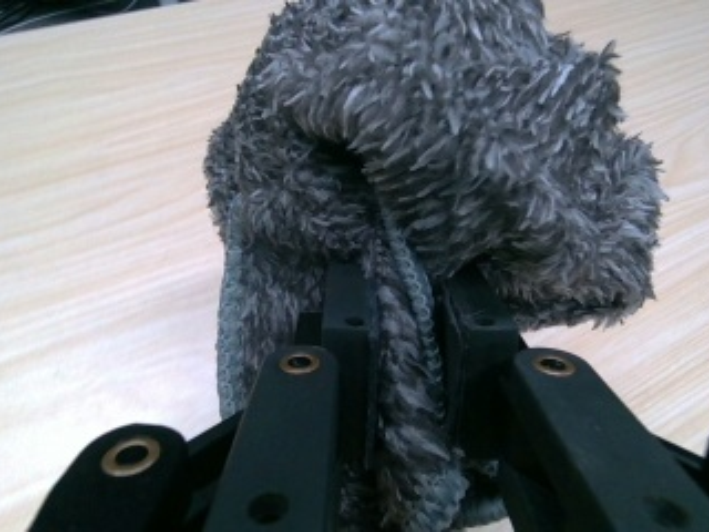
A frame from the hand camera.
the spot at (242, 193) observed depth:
0.102 meters
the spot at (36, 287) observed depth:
0.237 meters
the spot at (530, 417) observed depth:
0.065 meters
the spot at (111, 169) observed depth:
0.290 meters
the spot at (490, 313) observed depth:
0.079 meters
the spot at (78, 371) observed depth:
0.211 meters
